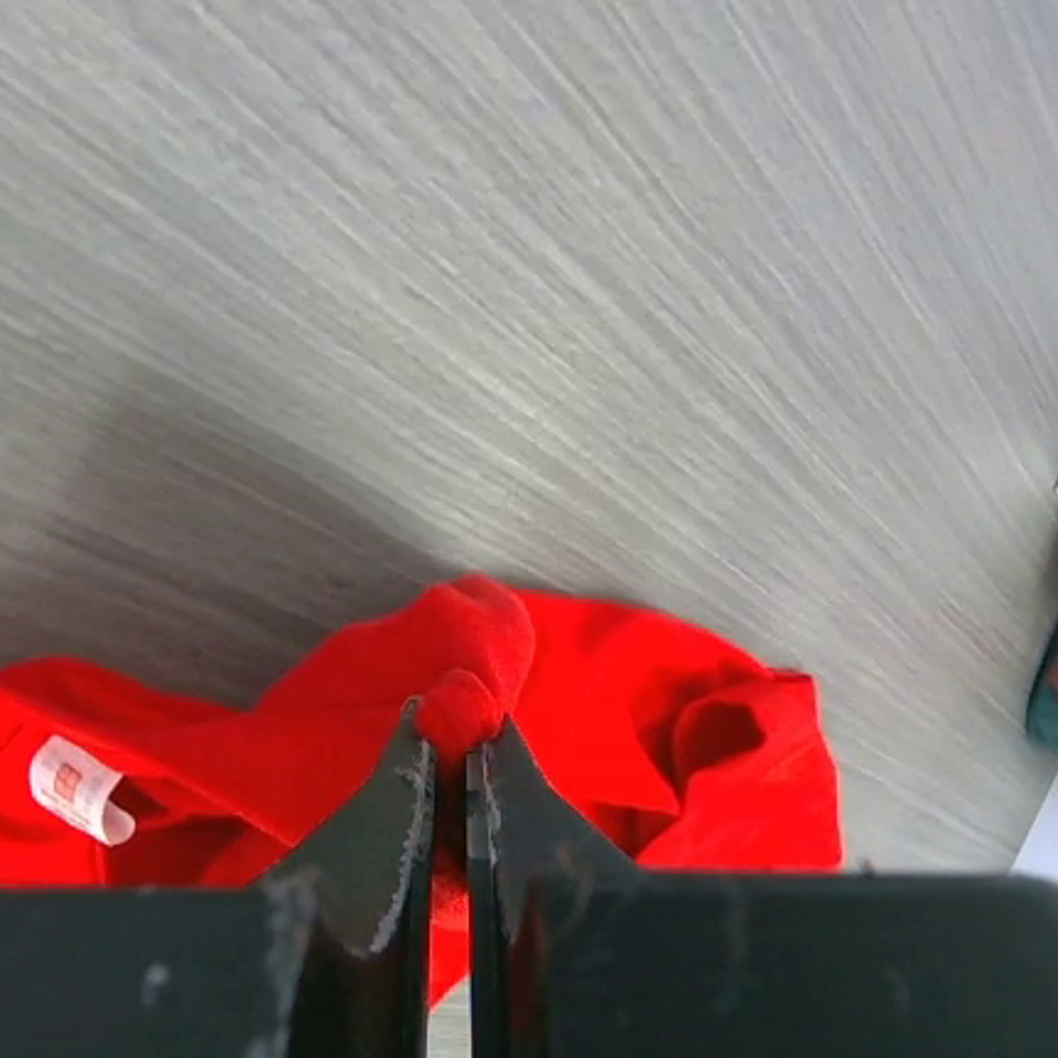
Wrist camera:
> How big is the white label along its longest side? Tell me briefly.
About 2.9 cm.
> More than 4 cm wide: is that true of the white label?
no
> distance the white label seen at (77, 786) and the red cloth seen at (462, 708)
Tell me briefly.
Looks like 14.9 cm.
